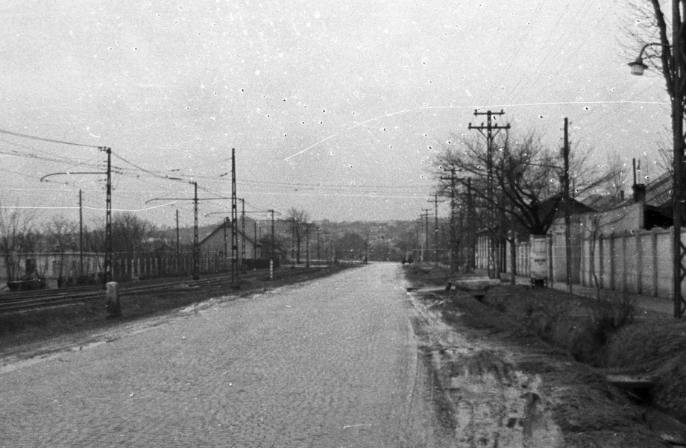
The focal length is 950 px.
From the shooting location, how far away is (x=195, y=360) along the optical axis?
17.0m

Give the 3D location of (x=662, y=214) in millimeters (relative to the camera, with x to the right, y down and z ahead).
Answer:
(14545, -442, 43902)

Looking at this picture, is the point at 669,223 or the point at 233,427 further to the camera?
the point at 669,223

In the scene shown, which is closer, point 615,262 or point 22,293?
point 615,262

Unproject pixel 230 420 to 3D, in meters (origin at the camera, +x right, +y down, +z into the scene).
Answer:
(-1.26, 2.20, 10.65)

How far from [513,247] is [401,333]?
102ft

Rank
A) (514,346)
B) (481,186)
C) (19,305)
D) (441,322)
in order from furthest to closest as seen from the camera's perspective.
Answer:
1. (481,186)
2. (19,305)
3. (441,322)
4. (514,346)

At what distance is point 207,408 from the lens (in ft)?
37.8

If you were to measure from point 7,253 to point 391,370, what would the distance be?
5602cm

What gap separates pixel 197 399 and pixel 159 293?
36.0 metres

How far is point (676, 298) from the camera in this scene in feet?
63.7

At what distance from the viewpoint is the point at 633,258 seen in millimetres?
35385

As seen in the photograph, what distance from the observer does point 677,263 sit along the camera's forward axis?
770 inches

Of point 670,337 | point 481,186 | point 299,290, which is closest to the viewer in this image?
point 670,337

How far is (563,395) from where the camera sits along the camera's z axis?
516 inches

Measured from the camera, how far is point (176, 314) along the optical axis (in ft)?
104

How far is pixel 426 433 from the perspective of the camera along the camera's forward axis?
10212 millimetres

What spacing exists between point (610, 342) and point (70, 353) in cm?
1044

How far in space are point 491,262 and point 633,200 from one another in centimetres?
1546

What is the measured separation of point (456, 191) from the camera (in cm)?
6977

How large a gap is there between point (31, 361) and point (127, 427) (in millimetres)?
8082

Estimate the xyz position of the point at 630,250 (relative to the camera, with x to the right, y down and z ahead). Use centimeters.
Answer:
(1068, 97, 3582)

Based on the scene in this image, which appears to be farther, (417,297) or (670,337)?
(417,297)
